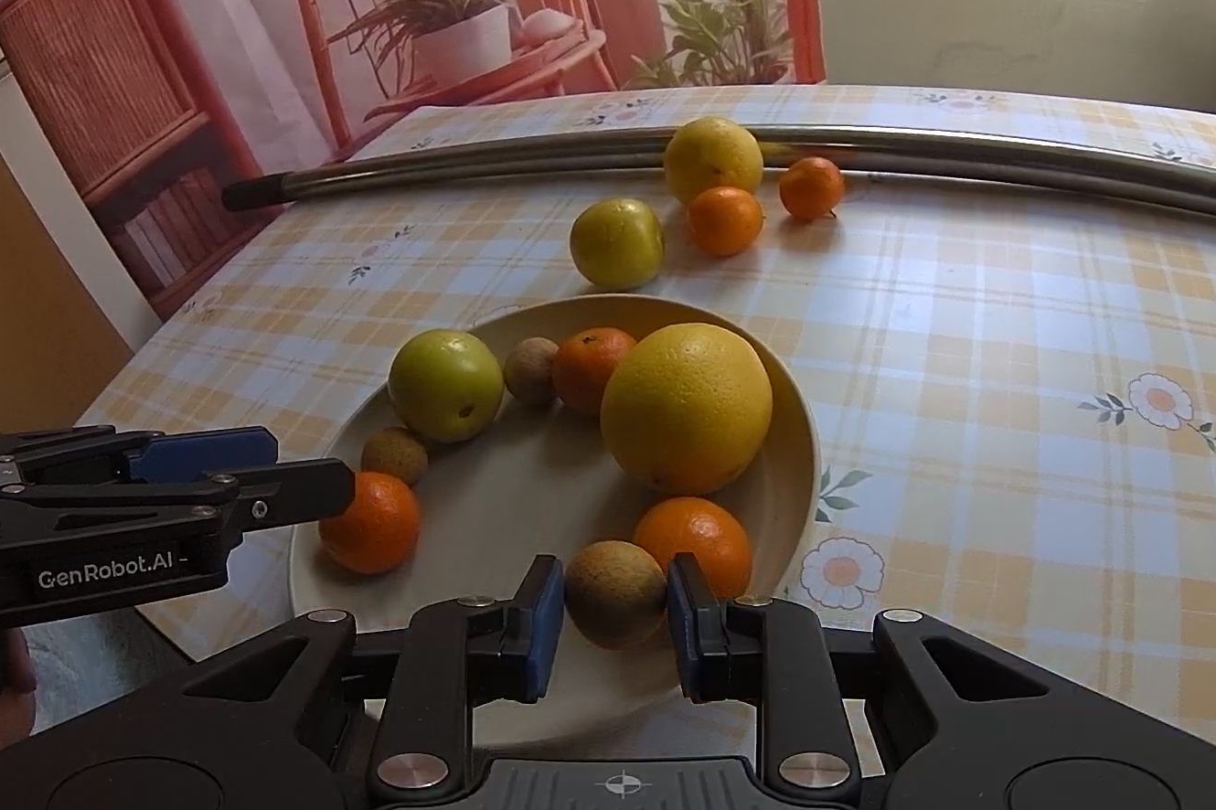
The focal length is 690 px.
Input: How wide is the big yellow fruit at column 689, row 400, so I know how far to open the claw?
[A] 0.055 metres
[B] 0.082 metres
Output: [A] 0.055 metres
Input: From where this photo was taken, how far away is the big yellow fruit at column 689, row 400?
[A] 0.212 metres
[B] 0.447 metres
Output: [A] 0.212 metres
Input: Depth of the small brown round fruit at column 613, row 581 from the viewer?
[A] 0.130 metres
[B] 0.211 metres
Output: [A] 0.130 metres
